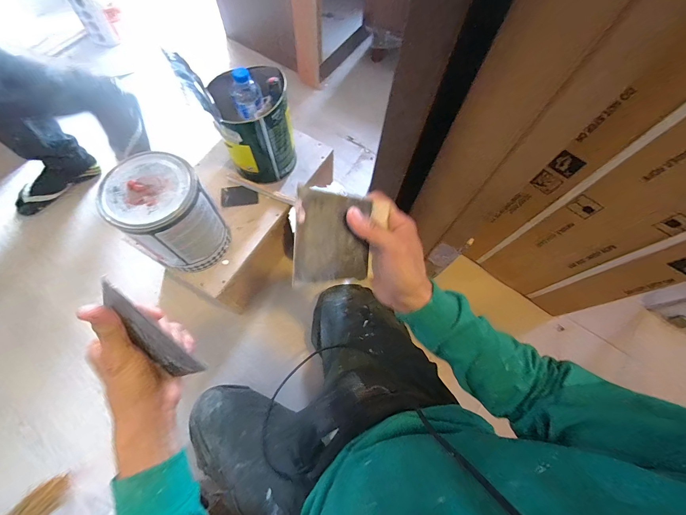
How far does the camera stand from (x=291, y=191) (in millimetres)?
750

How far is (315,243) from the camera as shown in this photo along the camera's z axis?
29.5 cm

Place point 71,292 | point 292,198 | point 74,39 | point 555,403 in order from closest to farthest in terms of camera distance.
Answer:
1. point 555,403
2. point 292,198
3. point 71,292
4. point 74,39

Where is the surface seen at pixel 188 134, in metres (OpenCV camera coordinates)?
(-0.730, -0.580, 1.412)

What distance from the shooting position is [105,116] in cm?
85.7

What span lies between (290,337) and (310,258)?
0.570 m

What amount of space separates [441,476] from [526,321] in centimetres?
80.4

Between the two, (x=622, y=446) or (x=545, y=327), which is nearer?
(x=622, y=446)

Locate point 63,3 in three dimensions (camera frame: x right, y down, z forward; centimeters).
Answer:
(-101.8, -92.5, 108.6)

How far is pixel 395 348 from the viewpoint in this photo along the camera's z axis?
0.578 metres

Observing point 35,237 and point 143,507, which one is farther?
point 35,237

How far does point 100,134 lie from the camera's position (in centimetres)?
93.1

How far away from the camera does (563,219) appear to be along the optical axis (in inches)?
25.91

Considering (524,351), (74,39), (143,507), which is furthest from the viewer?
(74,39)

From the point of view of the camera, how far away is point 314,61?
1099 mm

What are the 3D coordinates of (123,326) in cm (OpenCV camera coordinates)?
(-19.7, 6.2, 26.8)

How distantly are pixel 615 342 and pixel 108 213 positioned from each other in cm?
131.4

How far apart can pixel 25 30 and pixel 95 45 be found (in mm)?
254

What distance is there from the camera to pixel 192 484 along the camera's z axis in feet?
1.004

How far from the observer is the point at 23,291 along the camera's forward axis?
2.738 feet

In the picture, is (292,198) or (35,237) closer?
(292,198)

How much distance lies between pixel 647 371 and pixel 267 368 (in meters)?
1.101

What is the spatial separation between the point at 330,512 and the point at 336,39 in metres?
1.524
